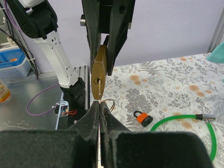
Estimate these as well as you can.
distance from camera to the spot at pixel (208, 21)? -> About 0.807 meters from the camera.
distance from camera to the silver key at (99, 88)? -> About 0.184 meters from the camera.
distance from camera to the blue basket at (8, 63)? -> About 0.780 meters from the camera.
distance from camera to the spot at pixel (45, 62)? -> About 0.842 meters from the camera.
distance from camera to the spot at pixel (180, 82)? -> About 0.716 meters from the camera.
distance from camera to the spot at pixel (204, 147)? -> About 0.033 meters from the camera.
